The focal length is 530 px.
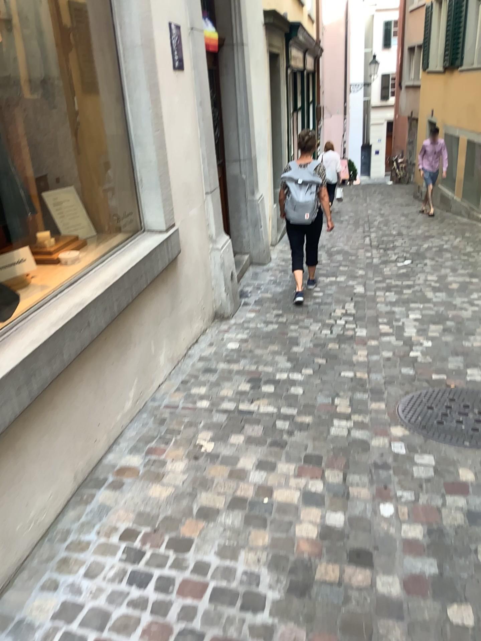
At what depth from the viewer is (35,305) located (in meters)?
2.18

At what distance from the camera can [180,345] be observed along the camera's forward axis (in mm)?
3773

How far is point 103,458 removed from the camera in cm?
250

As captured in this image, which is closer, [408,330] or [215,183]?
[408,330]

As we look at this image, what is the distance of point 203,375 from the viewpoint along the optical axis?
3.39 metres

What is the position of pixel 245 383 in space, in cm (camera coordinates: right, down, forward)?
(4, 43, 328)

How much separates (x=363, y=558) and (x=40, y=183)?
289cm

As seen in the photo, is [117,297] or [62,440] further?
[117,297]

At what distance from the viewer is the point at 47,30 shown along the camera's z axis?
2811 mm

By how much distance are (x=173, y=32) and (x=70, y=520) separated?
9.83 ft

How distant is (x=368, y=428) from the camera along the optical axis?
2.77 metres

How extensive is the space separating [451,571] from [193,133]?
3266 mm

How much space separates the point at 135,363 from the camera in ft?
9.86

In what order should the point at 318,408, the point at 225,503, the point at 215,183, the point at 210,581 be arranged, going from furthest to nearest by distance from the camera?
the point at 215,183, the point at 318,408, the point at 225,503, the point at 210,581

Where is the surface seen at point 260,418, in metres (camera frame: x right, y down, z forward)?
(0.11, 0.57, 2.88)

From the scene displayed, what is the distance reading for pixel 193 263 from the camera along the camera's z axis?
13.2 feet

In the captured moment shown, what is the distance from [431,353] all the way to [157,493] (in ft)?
7.36

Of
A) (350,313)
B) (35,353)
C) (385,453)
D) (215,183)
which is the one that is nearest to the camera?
(35,353)

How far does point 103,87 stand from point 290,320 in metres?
2.20

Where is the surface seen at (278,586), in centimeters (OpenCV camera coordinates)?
(13, 93, 181)

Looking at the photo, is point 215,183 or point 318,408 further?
point 215,183

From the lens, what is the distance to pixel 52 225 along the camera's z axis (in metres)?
3.30

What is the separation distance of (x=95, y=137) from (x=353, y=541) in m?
2.72
